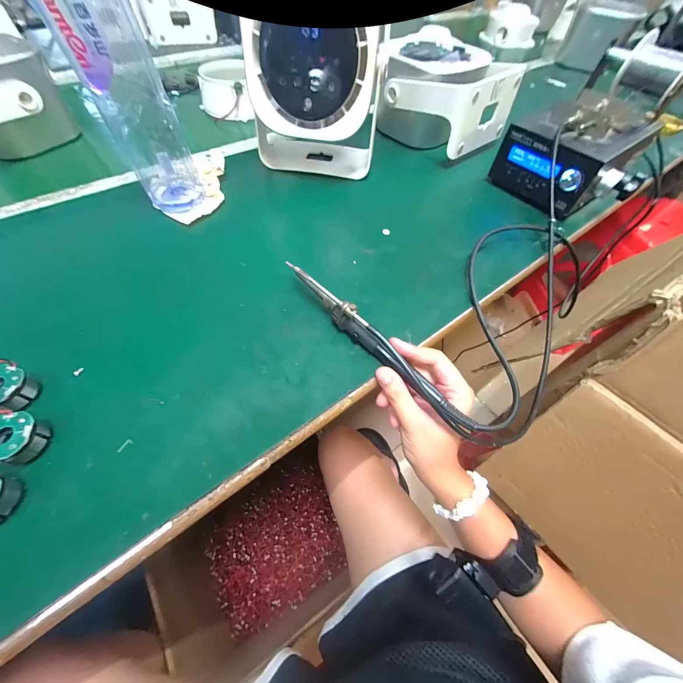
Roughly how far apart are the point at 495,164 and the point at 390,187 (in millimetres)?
149

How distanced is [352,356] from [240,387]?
0.311 ft

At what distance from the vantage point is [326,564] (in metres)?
0.698

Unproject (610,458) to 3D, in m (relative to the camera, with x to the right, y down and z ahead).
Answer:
(0.276, 0.119, 0.304)

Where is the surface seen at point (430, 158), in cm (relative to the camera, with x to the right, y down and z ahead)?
(13.8, -28.4, 46.1)

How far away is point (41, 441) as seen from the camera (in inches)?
7.91

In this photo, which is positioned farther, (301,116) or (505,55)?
(505,55)

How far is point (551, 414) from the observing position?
0.332m

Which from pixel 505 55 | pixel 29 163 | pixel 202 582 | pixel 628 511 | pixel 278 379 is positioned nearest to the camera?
pixel 278 379

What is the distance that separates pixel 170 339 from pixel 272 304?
0.311ft

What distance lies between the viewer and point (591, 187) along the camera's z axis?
0.371 meters

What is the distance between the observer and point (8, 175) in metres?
0.426

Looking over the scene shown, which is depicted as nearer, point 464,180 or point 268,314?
point 268,314

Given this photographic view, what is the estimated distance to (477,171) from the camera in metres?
0.445

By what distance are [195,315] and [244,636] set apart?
83.1 centimetres

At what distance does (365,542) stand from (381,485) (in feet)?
0.244

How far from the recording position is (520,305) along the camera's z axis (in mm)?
1346

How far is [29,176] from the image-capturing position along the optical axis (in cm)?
44.8

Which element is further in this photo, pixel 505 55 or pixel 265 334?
pixel 505 55

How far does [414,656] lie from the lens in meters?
0.273

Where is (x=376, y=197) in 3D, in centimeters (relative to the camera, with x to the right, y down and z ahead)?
(4.6, -19.2, 39.6)

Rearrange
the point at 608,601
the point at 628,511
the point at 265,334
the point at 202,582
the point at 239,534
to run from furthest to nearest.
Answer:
the point at 239,534 > the point at 202,582 > the point at 608,601 > the point at 628,511 > the point at 265,334

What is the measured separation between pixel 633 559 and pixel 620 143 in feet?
1.525
